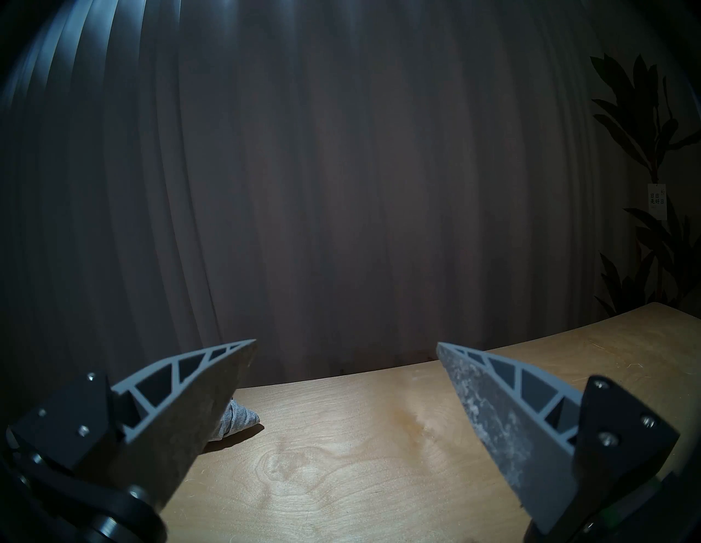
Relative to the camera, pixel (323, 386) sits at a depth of 46.2cm.
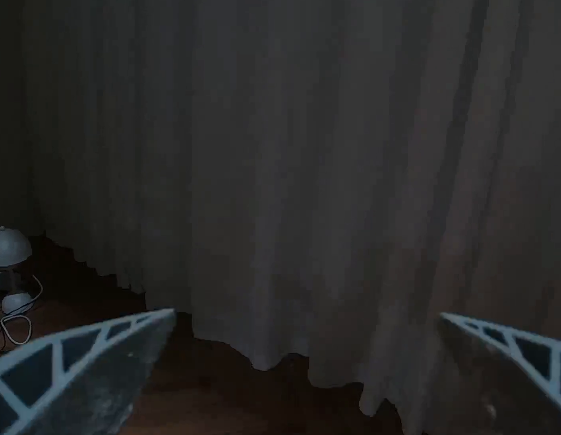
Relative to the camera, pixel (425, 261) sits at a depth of 88.7cm.
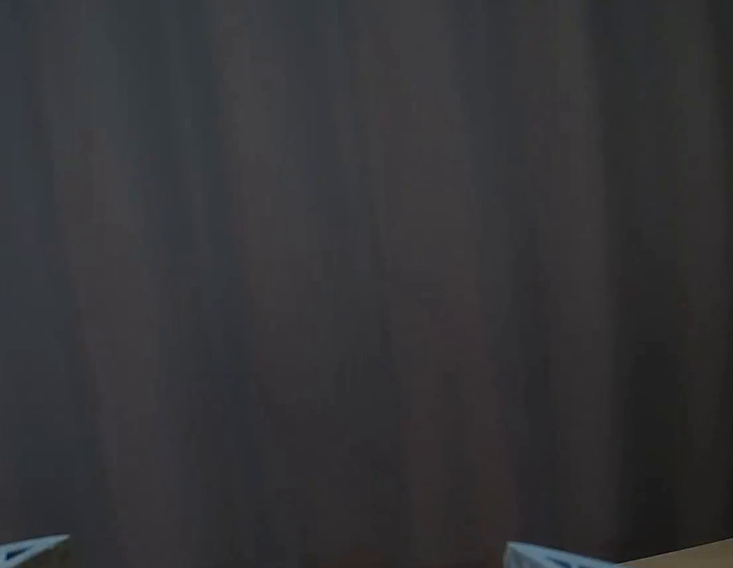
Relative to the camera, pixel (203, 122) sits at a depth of 95.9cm.
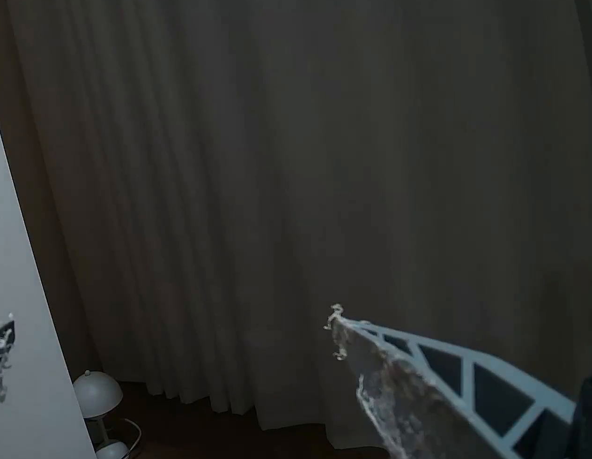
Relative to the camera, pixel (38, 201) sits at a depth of 162.6cm.
